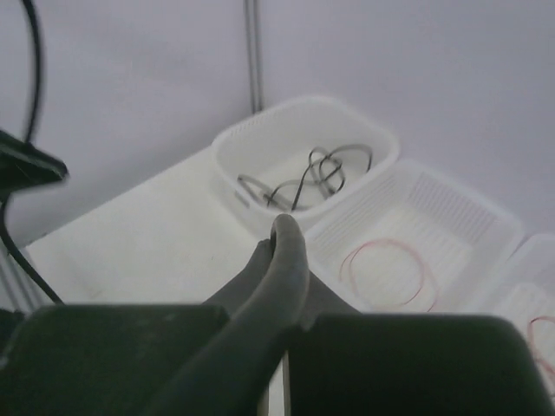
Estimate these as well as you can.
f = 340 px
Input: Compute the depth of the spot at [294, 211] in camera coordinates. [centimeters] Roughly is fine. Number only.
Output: 75
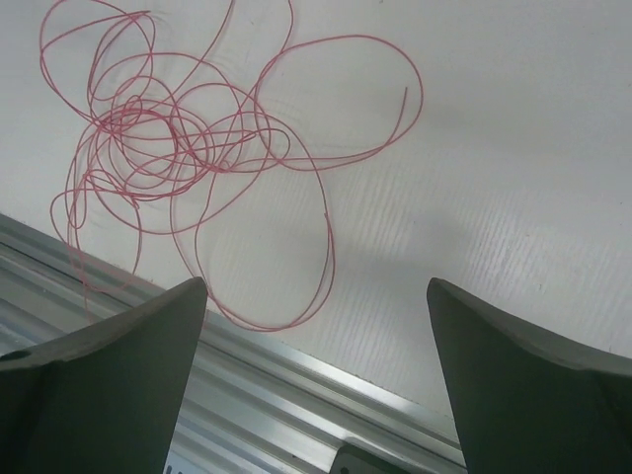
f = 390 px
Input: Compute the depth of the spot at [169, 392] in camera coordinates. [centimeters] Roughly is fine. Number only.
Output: 11
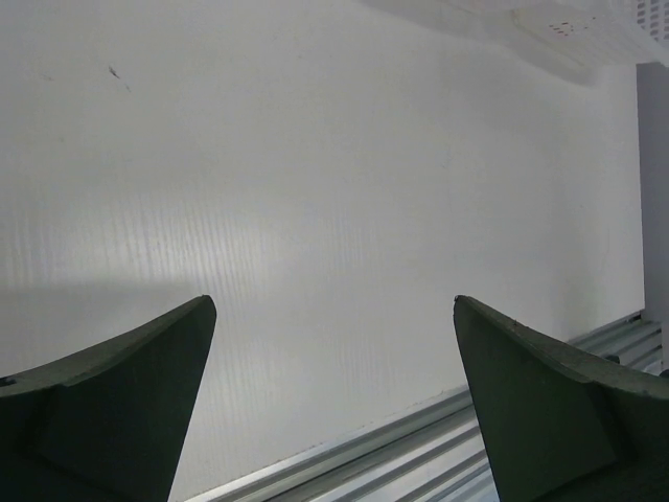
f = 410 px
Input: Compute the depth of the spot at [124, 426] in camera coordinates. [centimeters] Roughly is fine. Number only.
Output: 9
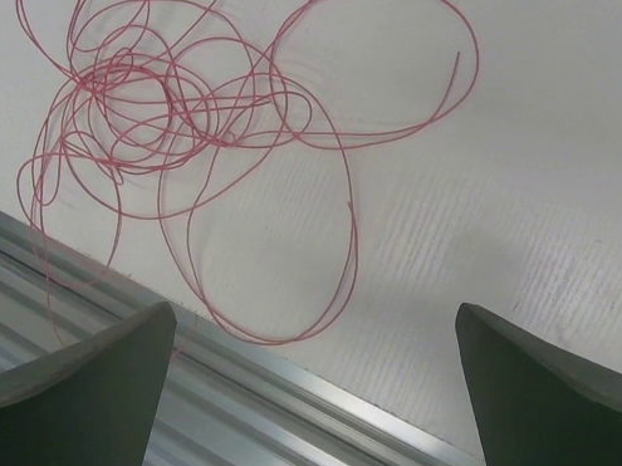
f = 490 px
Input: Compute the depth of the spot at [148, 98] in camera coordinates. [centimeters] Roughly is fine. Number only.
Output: 34
